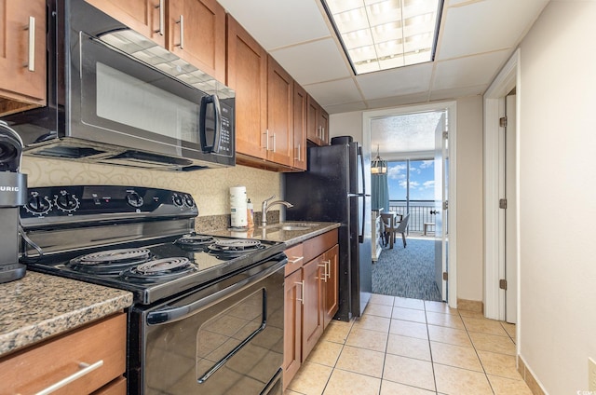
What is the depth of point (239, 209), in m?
1.977
